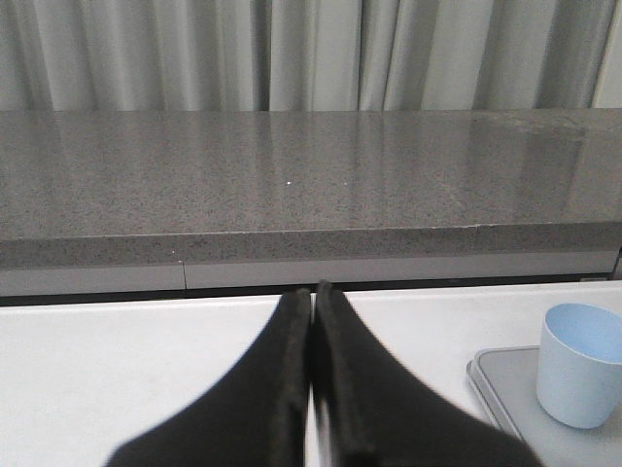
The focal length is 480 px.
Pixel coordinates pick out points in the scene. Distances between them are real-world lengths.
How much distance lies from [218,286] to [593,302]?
0.489m

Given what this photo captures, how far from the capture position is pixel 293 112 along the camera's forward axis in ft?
3.761

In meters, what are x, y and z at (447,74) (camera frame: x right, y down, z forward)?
(0.334, -0.338, 1.178)

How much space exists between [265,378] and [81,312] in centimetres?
59.1

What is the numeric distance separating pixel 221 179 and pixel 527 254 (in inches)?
17.77

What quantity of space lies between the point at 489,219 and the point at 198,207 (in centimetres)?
38.3

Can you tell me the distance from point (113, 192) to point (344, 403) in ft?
2.229

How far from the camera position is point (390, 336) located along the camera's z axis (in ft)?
1.831

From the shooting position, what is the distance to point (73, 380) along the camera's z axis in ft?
1.613

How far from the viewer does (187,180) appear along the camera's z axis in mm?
730

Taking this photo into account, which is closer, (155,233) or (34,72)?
(155,233)

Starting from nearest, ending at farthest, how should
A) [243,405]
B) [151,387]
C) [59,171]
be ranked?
[243,405] → [151,387] → [59,171]

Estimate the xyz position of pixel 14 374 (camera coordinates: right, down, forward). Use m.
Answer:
(-0.309, 0.168, 0.498)

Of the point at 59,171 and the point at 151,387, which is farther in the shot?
the point at 59,171

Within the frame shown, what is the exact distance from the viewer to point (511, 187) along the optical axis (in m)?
0.722

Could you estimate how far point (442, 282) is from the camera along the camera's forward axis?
65.0 cm

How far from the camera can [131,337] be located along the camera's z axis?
55.2 centimetres

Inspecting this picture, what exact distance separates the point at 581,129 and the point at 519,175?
37.4 cm

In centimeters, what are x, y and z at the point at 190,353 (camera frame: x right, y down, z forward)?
(-13.4, 15.7, 53.0)

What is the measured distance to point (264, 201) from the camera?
663 millimetres

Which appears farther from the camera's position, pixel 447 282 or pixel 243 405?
pixel 447 282

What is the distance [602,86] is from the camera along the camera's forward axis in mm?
1190

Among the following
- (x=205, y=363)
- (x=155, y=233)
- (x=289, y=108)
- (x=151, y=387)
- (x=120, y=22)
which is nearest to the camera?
(x=151, y=387)
